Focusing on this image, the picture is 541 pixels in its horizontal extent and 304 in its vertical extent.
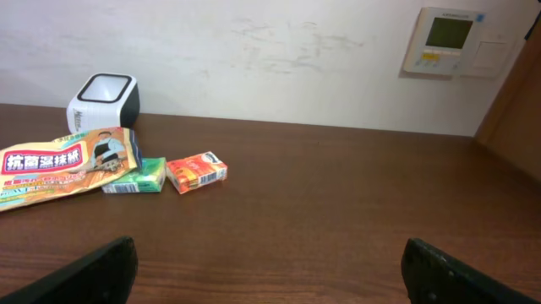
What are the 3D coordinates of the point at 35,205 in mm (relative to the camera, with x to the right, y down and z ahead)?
(-284, 67, 333)

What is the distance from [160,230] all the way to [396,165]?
0.429 m

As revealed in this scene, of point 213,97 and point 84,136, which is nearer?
point 84,136

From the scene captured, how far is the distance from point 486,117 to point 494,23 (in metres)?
0.227

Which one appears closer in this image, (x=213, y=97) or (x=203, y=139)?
(x=203, y=139)

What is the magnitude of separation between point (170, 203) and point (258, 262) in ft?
0.474

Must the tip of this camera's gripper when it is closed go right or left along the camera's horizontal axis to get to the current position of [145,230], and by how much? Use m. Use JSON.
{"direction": "left", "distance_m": 0.142}

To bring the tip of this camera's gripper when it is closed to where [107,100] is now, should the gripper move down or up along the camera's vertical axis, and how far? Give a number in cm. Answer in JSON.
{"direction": "up", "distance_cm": 12.3}

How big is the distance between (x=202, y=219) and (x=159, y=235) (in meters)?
0.053

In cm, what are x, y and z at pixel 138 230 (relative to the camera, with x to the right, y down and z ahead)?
(-15.0, 9.2, 31.6)

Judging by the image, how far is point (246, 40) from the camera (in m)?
0.560

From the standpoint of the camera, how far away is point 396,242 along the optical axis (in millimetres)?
340

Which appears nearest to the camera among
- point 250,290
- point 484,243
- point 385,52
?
point 250,290

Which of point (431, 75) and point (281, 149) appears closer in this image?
point (281, 149)

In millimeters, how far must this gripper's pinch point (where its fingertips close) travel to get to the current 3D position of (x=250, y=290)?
198

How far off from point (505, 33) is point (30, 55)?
995mm

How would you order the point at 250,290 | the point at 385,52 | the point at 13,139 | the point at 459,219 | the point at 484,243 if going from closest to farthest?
the point at 250,290, the point at 484,243, the point at 459,219, the point at 13,139, the point at 385,52

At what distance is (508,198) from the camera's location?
0.459m

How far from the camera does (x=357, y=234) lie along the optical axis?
0.346 meters

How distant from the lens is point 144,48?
0.554m

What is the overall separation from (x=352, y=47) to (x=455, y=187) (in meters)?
0.338

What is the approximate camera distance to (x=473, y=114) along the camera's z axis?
0.681m

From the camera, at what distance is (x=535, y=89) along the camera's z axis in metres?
0.585

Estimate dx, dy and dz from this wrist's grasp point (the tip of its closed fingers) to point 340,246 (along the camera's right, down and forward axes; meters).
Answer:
(0.086, 0.079, 0.231)

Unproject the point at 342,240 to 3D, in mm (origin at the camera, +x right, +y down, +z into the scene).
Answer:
(91, 109, 335)

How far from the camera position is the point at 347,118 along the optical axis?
0.661 m

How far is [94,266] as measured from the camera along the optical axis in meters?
0.073
